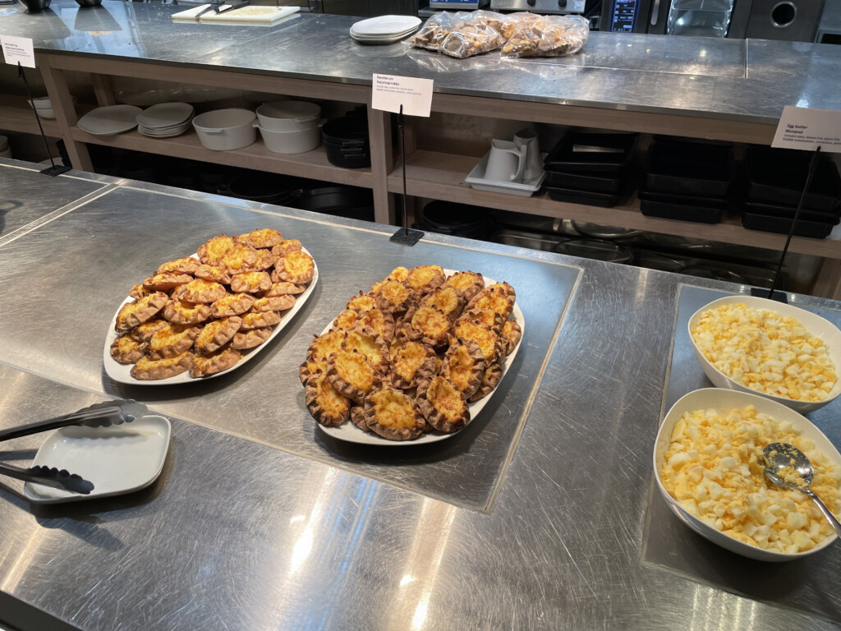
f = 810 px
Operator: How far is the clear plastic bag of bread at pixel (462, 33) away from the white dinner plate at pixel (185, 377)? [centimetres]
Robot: Around 158 cm, point to point.
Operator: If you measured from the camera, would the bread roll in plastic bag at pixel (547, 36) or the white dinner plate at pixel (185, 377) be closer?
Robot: It looks like the white dinner plate is nearer.
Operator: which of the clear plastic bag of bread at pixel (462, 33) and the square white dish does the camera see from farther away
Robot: The clear plastic bag of bread.
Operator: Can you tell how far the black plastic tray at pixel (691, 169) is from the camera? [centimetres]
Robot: It's about 229 cm away.
